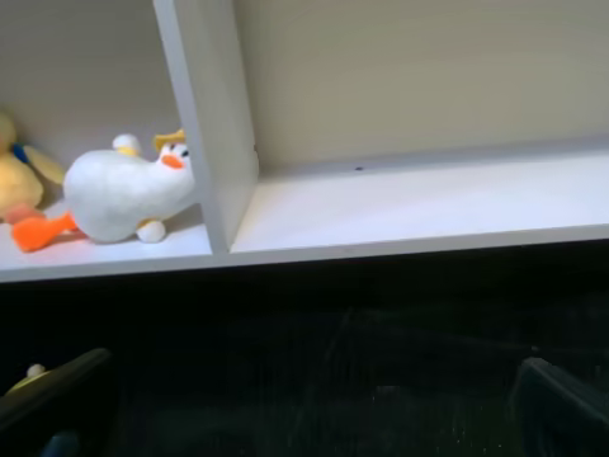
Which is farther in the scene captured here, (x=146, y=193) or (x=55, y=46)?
(x=55, y=46)

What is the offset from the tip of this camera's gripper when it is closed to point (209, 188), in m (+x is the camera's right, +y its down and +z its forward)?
(-0.070, -0.060, 0.197)

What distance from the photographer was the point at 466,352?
313 mm

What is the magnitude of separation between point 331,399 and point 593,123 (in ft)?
1.374

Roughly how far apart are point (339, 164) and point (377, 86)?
0.302ft

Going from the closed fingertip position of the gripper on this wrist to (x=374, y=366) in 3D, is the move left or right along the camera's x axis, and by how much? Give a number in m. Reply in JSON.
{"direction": "right", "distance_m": 0.050}

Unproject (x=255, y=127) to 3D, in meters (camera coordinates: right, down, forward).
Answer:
(-0.054, -0.112, 0.464)

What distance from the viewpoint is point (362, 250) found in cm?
31.0

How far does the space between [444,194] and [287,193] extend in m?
0.148

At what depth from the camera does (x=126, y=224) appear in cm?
34.4

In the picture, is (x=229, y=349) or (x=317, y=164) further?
(x=317, y=164)

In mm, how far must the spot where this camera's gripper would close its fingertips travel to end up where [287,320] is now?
275

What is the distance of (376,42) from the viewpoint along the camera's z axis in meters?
0.426

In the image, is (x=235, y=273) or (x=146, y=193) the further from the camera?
(x=235, y=273)

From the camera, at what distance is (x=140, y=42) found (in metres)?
0.419

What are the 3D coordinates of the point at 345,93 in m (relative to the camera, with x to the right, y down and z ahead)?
(0.045, -0.146, 0.448)

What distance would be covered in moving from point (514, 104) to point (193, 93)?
351 millimetres

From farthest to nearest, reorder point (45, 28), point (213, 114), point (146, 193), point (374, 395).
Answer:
point (45, 28)
point (146, 193)
point (213, 114)
point (374, 395)

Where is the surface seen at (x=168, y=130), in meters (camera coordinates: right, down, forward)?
(-0.147, -0.106, 0.453)

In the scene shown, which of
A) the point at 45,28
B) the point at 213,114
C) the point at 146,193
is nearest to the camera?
the point at 213,114

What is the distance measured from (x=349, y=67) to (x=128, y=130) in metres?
0.246

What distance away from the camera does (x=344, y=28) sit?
422 mm

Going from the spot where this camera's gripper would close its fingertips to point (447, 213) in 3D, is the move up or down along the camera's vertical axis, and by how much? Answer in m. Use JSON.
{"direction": "up", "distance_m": 0.043}

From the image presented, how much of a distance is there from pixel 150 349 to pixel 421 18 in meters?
0.407

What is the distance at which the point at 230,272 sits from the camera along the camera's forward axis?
0.423m

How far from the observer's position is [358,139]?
469mm

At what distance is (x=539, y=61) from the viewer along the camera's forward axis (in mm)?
428
